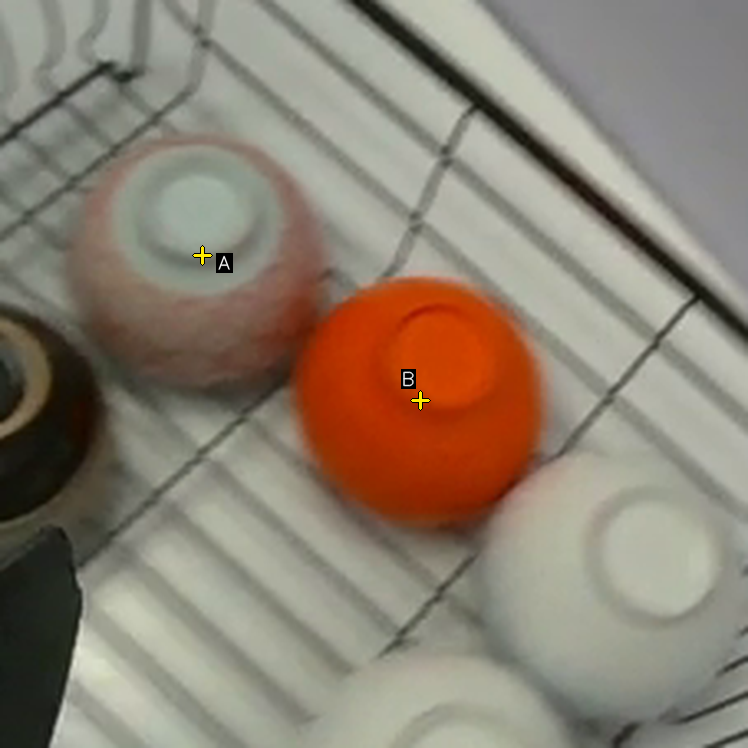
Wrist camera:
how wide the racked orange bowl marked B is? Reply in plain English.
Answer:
A grasp on the racked orange bowl marked B requires a jaw opening of about 10.8 cm.
